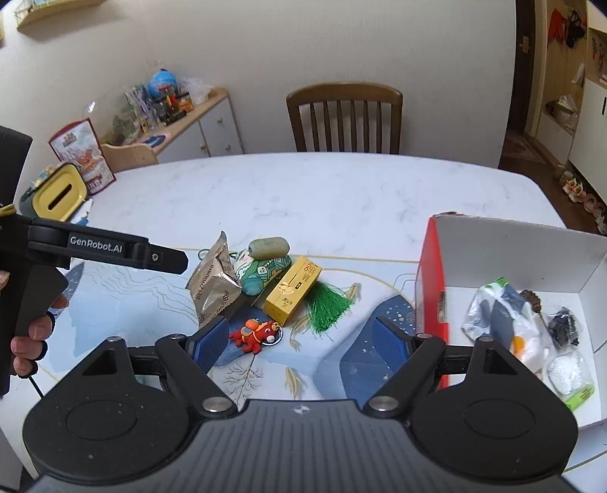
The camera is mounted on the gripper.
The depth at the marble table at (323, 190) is 49.1 cm.
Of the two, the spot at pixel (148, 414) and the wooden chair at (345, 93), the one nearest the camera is the spot at pixel (148, 414).
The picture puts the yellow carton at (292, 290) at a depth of 31.0 cm.
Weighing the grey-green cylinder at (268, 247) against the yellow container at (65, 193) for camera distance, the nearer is the grey-green cylinder.
